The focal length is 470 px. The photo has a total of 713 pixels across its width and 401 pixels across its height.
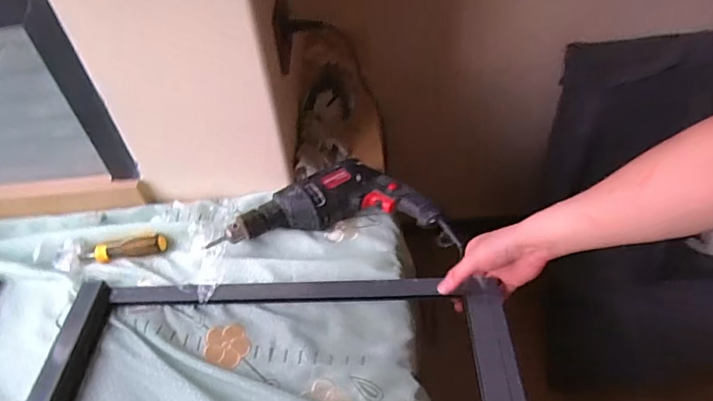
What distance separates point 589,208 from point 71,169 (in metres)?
1.659

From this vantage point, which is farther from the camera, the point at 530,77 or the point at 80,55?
the point at 530,77

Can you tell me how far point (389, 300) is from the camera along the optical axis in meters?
0.630

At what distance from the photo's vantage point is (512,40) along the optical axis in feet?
4.737

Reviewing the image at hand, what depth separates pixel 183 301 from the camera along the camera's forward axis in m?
0.638

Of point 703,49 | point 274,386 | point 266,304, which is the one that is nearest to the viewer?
point 274,386

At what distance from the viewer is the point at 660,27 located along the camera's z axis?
4.687ft

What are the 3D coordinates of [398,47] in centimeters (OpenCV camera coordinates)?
(12.3, -45.7, 142.0)

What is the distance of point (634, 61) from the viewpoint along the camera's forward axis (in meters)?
1.191

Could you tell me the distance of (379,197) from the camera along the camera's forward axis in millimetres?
697

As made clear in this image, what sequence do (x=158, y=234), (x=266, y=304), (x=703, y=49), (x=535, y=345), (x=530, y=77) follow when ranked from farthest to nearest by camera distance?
1. (x=530, y=77)
2. (x=535, y=345)
3. (x=703, y=49)
4. (x=158, y=234)
5. (x=266, y=304)

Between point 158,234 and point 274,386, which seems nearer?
point 274,386

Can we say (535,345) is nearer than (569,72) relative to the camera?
No

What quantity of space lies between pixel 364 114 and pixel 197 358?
529mm

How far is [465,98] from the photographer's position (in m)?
1.645

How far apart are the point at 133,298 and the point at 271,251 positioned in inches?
7.94

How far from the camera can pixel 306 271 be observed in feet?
2.156

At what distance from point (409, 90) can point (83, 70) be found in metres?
1.129

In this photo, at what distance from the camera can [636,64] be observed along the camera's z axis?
3.870ft

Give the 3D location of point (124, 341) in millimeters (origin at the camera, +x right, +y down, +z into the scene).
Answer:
(-303, 185, 596)

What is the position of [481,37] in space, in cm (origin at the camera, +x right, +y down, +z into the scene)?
(37.1, -48.7, 143.1)

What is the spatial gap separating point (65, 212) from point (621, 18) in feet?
4.947

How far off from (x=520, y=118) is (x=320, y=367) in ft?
4.572
